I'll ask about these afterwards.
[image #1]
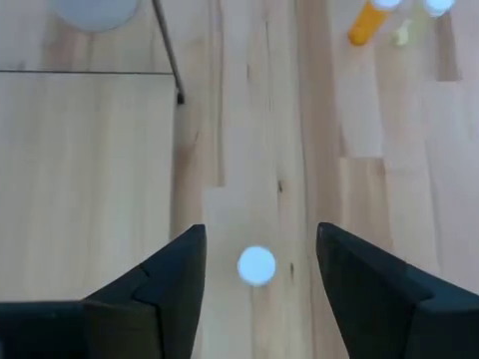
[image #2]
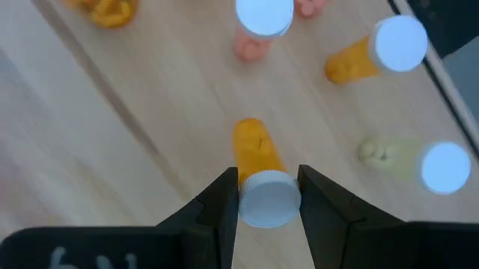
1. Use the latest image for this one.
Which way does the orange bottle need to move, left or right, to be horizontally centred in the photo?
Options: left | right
right
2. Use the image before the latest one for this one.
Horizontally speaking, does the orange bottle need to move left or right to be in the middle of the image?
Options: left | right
left
